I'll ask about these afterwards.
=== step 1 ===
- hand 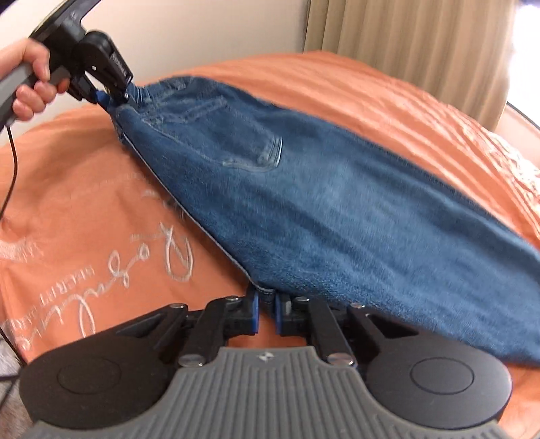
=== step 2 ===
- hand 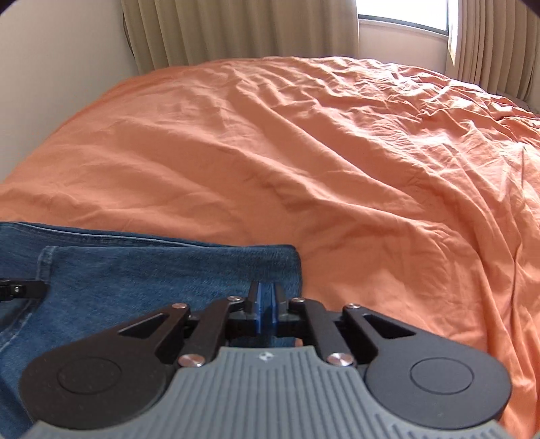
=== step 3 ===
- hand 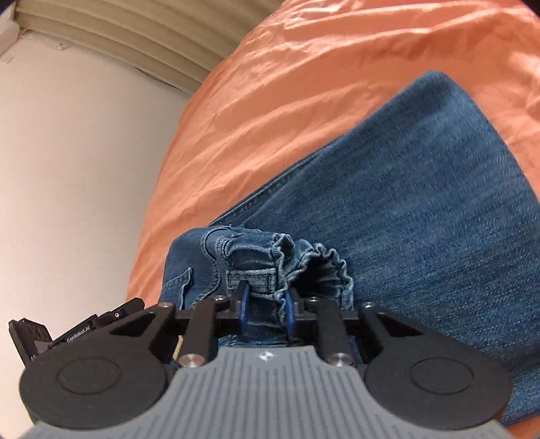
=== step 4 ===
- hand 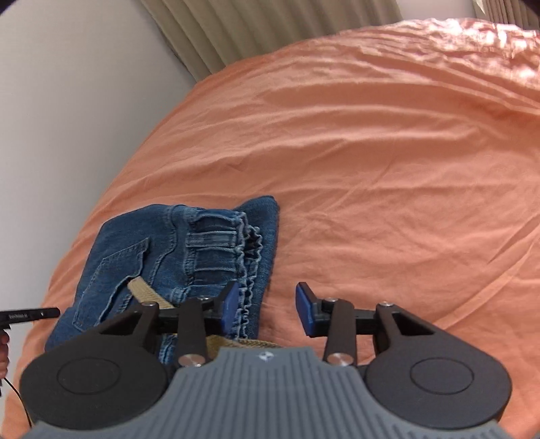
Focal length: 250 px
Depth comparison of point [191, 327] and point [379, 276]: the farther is point [379, 276].
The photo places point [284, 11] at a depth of 106.8 centimeters.
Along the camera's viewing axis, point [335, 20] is 105.7 centimeters out.
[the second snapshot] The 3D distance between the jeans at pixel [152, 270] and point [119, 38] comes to 194.2 centimeters.
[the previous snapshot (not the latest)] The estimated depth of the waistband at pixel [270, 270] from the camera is 13.0 centimeters.
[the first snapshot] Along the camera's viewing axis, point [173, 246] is 17.6 centimeters out.
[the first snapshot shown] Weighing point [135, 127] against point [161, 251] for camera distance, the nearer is point [161, 251].
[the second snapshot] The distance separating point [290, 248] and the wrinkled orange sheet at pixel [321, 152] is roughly 12.9 centimeters.
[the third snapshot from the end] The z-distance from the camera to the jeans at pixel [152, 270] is 18.5 centimeters.
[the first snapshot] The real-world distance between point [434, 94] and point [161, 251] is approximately 172.6 centimeters.
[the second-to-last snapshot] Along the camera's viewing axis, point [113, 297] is 105.6 centimeters out.
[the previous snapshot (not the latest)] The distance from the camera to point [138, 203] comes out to 127.9 centimeters.
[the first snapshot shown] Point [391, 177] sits 25.8 centimeters from the camera.
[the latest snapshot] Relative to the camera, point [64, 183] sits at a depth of 83.2 centimeters.
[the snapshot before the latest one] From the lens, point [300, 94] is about 26.7 centimeters away.
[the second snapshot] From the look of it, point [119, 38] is 115.6 centimeters from the camera.
